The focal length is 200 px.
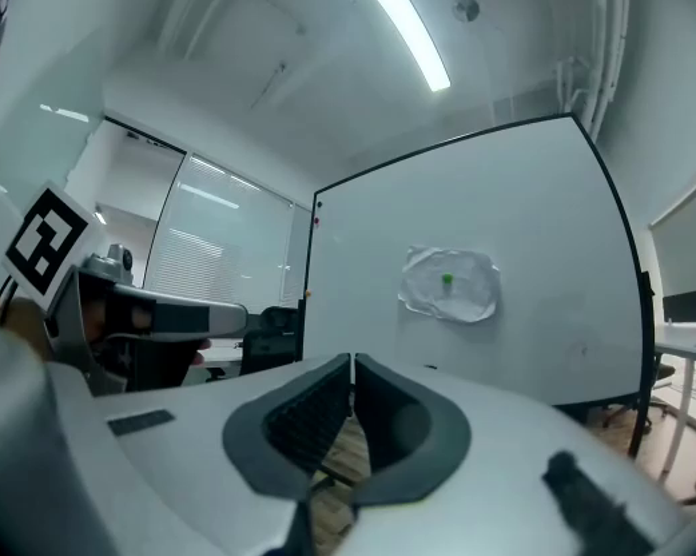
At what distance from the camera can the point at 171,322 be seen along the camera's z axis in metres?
0.12

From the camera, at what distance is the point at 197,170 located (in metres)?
1.53

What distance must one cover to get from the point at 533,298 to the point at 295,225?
249.4 cm

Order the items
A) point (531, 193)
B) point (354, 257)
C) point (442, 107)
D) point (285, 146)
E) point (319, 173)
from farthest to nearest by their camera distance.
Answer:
point (319, 173)
point (285, 146)
point (442, 107)
point (354, 257)
point (531, 193)

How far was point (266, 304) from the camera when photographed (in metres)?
2.20

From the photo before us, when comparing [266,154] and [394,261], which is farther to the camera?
[266,154]

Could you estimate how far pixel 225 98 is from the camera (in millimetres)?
1574

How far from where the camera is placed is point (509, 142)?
1.565ft

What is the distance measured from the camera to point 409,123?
2.17 m

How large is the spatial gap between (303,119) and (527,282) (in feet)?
9.95

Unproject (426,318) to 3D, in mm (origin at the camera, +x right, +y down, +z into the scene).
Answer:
(238, 127, 590)

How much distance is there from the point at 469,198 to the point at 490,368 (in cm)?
50.8

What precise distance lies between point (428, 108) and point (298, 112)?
5.570ft

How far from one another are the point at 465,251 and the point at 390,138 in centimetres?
273.2

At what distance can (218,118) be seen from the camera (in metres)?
1.59

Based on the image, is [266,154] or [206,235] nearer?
[206,235]

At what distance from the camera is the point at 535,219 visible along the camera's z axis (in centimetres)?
43.1

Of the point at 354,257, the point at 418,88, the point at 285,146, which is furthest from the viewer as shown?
the point at 285,146

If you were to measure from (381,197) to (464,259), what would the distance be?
0.41 meters

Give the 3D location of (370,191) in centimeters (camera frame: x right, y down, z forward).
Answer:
(9.6, -36.3, 79.8)

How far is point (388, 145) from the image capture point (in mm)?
2589

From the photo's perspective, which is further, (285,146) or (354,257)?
(285,146)

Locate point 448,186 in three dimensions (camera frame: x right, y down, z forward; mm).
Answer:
(345, -308, 603)
